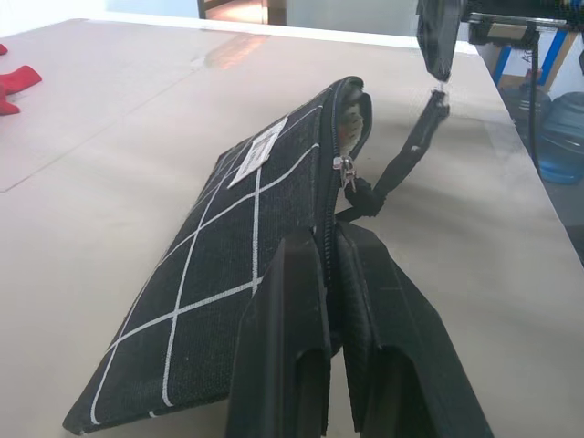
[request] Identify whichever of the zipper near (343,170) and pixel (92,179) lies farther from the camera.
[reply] Pixel (92,179).
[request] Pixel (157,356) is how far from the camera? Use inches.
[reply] Its depth is about 5.1 in.
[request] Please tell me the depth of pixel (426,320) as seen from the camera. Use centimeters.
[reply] 6.3 cm from the camera.
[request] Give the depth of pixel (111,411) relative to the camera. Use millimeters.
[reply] Approximately 126 mm.
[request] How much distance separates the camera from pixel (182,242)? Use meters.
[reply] The depth is 0.180 m.
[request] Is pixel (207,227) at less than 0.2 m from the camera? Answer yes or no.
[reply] yes
